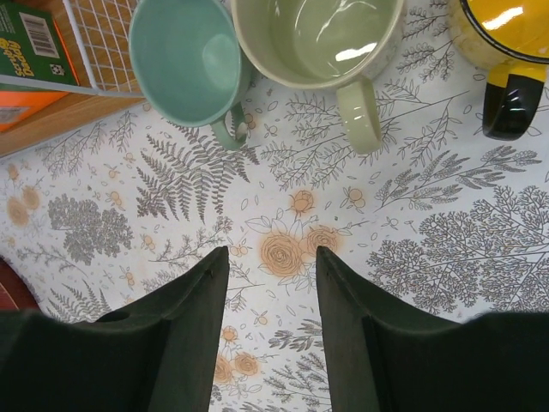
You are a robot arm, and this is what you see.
> The teal cup seen at <191, 66> sits toward which compass direction, east or west, if this photo was taken with the camera level and looking south?
Options: east | west
east
> If a card slides sideways across the lens and the handle seen at <355, 96> is still visible after the teal cup seen at <191, 66> is hidden, which side did the card come from, right or left?
Options: right | left
left
